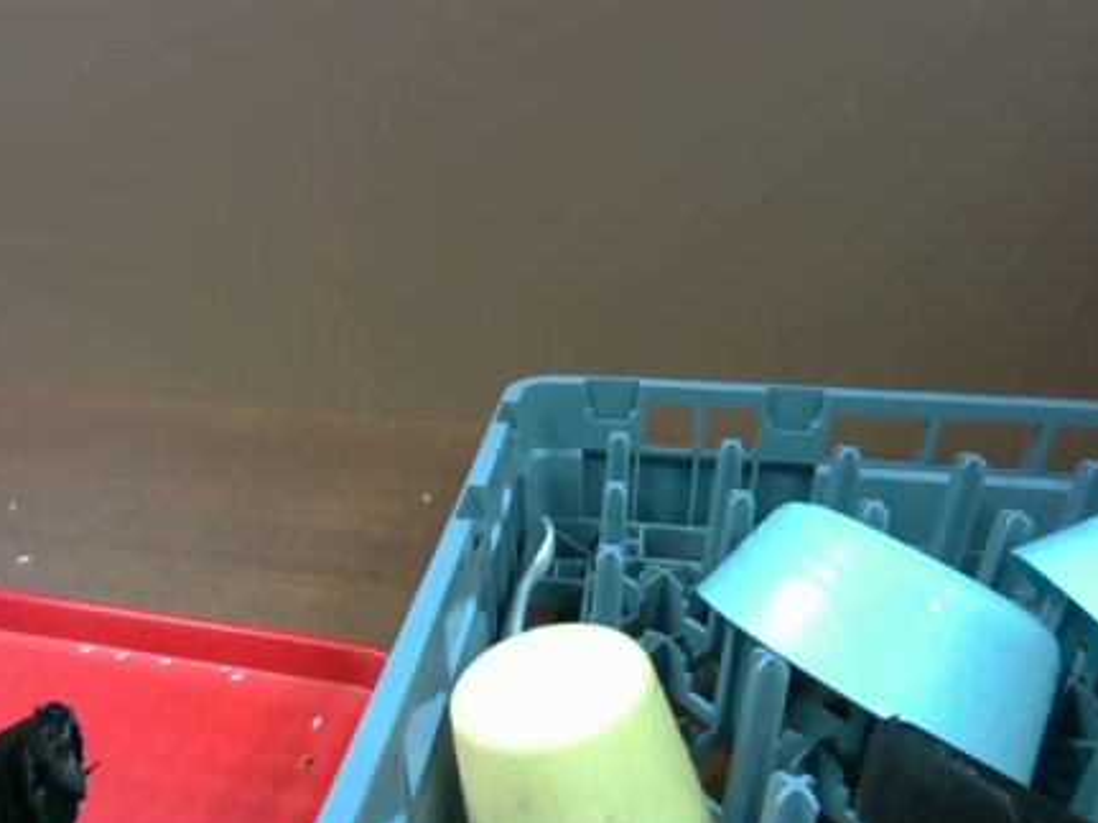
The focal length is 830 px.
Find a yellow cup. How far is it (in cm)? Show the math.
Location: (587, 811)
Edge pixels: (464, 801), (690, 762)
Span in pixels = sqrt((690 - 464)^2 + (801 - 762)^2) = 229 px
True span: about 6.2 cm
Depth = focal length * true span / span in pixels = 830 * 6.2 / 229 = 22.5 cm
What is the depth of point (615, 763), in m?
0.206
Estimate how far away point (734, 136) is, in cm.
53.6
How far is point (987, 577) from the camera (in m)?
0.373
